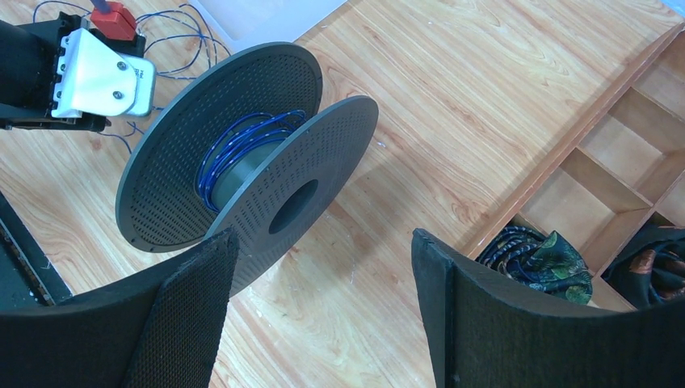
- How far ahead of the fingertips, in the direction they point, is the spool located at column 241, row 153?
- Looks like 3.6 in.
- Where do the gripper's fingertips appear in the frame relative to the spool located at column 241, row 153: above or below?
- The gripper's fingertips appear below the spool located at column 241, row 153 in the frame.
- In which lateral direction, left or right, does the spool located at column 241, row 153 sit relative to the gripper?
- Going by the photo, left.
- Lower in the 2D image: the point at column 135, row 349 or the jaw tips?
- In the 2D image, the point at column 135, row 349 appears lower than the jaw tips.
